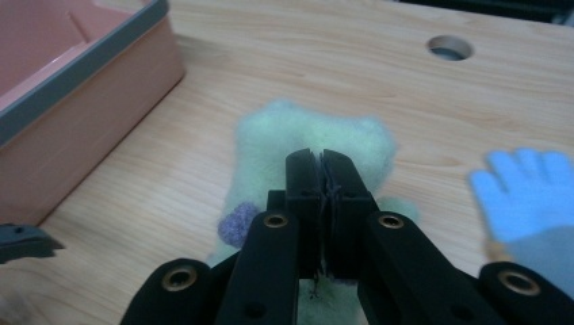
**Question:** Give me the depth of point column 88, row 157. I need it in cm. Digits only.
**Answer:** 25.0

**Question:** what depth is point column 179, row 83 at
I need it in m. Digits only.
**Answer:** 0.324

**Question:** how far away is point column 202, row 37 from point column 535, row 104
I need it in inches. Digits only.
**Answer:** 14.6

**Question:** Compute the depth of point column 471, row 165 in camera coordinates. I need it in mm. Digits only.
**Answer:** 242

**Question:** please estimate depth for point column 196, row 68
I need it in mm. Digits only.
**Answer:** 338

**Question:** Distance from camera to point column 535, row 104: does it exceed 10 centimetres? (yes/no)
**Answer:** Yes

